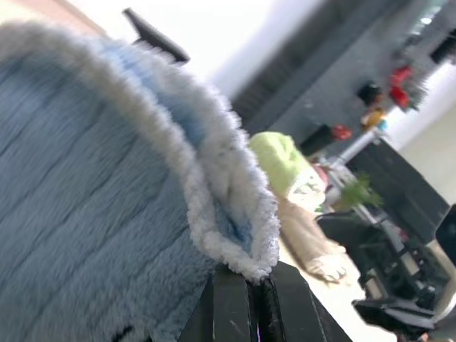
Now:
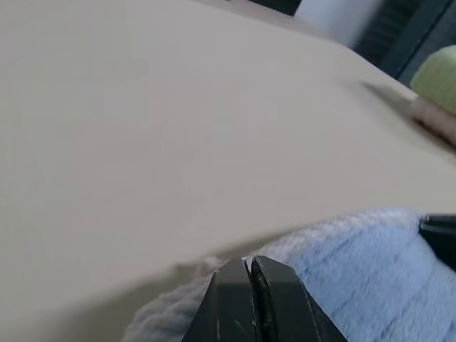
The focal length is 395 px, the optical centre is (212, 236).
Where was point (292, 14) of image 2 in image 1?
hidden
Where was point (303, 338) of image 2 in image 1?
on the gripper
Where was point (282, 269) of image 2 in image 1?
on the gripper
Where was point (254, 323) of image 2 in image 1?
on the gripper
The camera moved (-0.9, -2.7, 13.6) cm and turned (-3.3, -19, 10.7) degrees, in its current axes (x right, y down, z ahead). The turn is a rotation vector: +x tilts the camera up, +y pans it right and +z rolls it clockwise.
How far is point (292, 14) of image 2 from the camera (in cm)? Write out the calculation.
In image 1: hidden, so can't triangulate
Estimated depth ≈ 69.0 cm
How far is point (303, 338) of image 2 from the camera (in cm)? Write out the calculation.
In image 1: it moves with the camera, so can't triangulate
Estimated depth ≈ 6.5 cm
